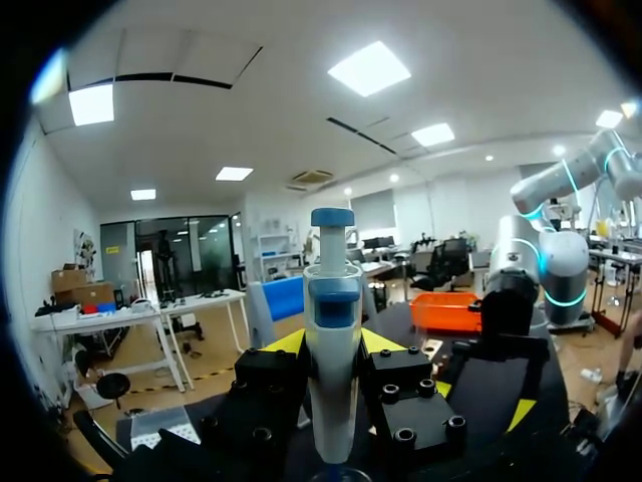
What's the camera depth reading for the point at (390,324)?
Roughly 0.74 m.
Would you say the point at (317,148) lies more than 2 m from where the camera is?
Yes.
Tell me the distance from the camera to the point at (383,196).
Roughly 5.93 m.
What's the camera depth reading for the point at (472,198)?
Roughly 4.25 m.
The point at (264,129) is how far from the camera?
Roughly 2.32 m.
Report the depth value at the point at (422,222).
Roughly 5.26 m.
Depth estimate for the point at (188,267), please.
Roughly 4.70 m.
